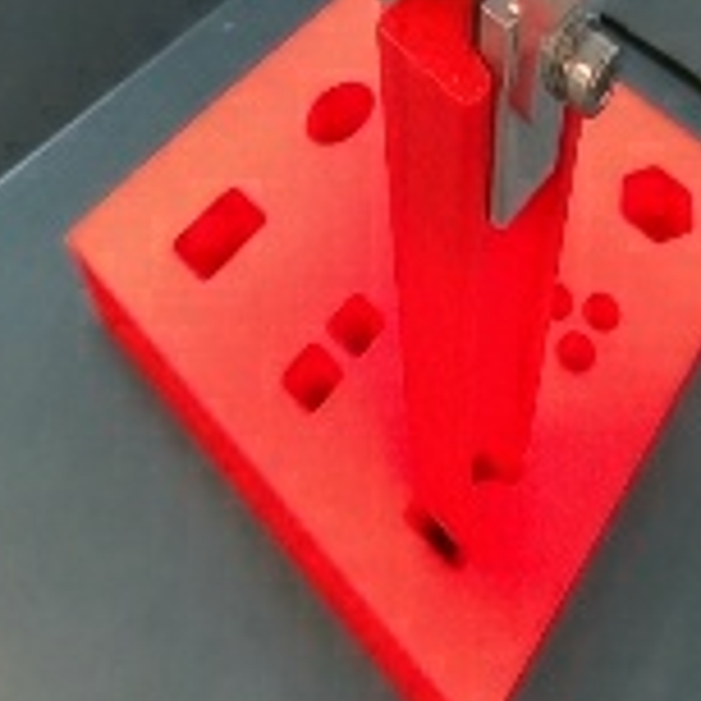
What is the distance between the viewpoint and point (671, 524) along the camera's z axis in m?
0.300

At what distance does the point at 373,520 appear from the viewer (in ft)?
0.843

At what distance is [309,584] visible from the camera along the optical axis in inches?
11.78

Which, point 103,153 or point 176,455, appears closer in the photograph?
point 176,455

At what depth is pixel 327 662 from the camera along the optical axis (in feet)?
0.940

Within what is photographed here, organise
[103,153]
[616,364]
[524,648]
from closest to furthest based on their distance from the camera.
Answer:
[524,648]
[616,364]
[103,153]

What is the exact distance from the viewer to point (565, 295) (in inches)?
11.58

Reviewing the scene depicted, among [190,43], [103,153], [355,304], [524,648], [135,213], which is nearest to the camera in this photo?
[524,648]

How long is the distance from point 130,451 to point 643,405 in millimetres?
218

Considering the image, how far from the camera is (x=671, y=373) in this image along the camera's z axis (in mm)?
274

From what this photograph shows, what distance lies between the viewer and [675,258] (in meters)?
0.296

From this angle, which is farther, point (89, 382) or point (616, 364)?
point (89, 382)

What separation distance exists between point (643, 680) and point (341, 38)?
26.3 cm

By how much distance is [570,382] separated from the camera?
275 mm

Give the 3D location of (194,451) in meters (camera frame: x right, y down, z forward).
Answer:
(-0.068, 0.033, 0.328)

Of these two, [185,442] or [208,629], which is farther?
[185,442]

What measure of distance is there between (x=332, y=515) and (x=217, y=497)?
78mm

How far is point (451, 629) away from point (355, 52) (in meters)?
0.221

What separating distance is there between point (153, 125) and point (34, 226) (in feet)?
0.246

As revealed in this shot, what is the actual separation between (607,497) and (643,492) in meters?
0.063

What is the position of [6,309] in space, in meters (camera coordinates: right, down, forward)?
(-0.165, -0.016, 0.364)

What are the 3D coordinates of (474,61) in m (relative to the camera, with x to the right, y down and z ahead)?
(0.022, -0.038, 0.123)

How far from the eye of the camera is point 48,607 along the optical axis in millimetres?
302
